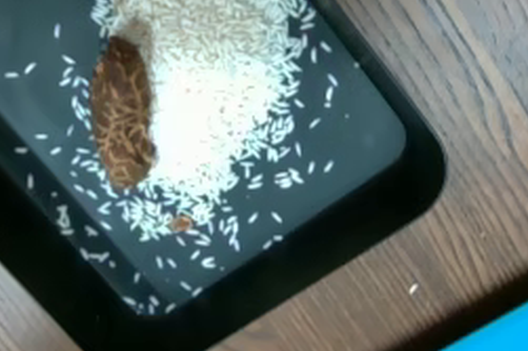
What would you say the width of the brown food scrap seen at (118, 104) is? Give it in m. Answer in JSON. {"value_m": 0.025}
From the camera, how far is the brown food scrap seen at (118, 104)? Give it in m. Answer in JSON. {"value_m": 0.293}
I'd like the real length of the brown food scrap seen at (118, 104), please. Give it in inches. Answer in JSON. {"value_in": 2.6}
